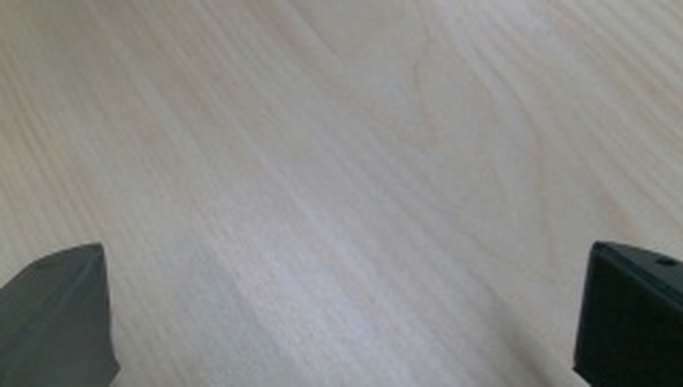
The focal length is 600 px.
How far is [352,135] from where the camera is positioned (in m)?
0.141

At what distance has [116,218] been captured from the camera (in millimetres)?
126

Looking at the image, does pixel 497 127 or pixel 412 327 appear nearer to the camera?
pixel 412 327

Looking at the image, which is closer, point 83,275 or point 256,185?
point 83,275

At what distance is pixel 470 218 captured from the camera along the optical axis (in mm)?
134

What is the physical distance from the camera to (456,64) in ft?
0.504

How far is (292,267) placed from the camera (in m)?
0.125

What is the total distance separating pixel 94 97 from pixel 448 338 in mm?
99

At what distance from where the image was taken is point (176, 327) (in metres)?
0.116

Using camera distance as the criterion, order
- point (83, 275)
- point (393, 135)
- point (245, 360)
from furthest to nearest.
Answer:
point (393, 135) → point (245, 360) → point (83, 275)

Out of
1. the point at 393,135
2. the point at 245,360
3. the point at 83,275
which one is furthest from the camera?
the point at 393,135

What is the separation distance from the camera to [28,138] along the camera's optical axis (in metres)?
0.134

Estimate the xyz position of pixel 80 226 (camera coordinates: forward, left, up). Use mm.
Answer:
(125, 57, -7)

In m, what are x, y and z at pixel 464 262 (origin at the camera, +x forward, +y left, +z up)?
(0.129, -0.026, -0.015)

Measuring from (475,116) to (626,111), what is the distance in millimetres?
37

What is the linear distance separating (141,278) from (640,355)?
0.091m

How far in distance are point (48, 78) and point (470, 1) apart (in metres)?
0.110

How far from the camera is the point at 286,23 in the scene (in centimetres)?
15.6

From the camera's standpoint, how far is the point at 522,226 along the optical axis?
134 mm

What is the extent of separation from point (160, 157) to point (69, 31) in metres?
0.046

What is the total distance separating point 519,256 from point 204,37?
9.3 centimetres

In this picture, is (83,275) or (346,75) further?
(346,75)

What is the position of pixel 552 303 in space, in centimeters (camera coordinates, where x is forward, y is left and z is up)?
(12.6, -4.3, -2.3)
